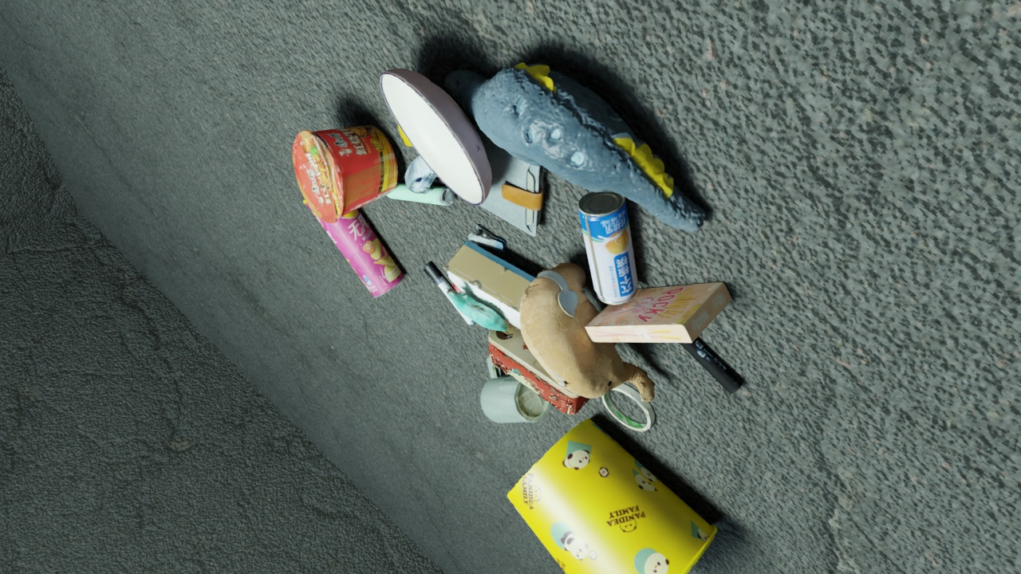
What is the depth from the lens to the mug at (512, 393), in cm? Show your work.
Edge pixels: (486, 362), (549, 411)
Real size across the line of sight ≈ 13.5 cm
Apparent size = √((549 - 486)² + (411 - 362)²) = 80 px
Focal length ≈ 730 px
Depth = focal length × real size / apparent size = 730 × 13.5 / 80 = 123.2 cm
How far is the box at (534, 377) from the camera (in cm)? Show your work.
Edge pixels: (489, 331), (573, 414)
Real size across the line of sight ≈ 17.5 cm
Apparent size = √((573 - 489)² + (414 - 331)²) = 118 px
Depth = focal length × real size / apparent size = 730 × 17.5 / 118 = 108.3 cm
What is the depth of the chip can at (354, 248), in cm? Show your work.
Edge pixels: (316, 216), (374, 297)
Real size across the line of sight ≈ 17.5 cm
Apparent size = √((374 - 316)² + (297 - 216)²) = 100 px
Depth = focal length × real size / apparent size = 730 × 17.5 / 100 = 127.8 cm
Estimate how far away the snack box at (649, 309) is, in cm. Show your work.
Edge pixels: (589, 322), (722, 310)
Real size across the line of sight ≈ 15.4 cm
Apparent size = √((722 - 589)² + (322 - 310)²) = 134 px
Depth = focal length × real size / apparent size = 730 × 15.4 / 134 = 83.9 cm
